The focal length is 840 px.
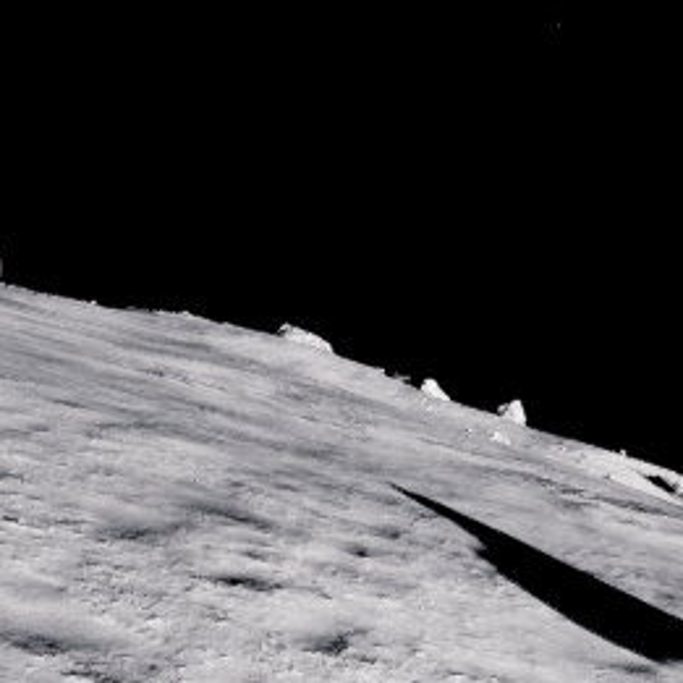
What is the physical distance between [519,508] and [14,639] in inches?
508

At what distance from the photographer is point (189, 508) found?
863cm

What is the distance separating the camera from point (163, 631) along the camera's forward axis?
5509mm

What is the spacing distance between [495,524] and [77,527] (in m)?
8.74

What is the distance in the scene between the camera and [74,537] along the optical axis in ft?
21.9

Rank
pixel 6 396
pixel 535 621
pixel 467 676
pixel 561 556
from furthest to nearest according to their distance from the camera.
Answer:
1. pixel 561 556
2. pixel 6 396
3. pixel 535 621
4. pixel 467 676

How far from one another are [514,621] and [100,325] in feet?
100

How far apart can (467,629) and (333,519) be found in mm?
2797

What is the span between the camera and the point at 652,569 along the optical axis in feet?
48.0

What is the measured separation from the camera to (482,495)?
16521 mm

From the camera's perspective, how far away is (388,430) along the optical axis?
878 inches

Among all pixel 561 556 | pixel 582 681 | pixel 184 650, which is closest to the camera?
pixel 184 650

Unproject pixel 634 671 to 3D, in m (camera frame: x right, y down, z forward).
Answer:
(2.81, 3.27, 8.29)

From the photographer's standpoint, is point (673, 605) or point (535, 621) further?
point (673, 605)

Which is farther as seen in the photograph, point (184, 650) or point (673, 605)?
point (673, 605)

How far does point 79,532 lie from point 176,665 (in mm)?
2168

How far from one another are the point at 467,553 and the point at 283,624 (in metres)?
4.95

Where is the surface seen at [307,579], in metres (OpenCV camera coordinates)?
(-0.34, 2.27, 7.66)

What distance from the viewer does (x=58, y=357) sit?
53.6ft

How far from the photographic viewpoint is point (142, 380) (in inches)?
663

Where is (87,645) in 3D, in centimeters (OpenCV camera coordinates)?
(-161, 194, 495)

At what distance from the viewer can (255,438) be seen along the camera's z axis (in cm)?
1482

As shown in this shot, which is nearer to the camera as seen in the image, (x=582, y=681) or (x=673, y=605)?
(x=582, y=681)
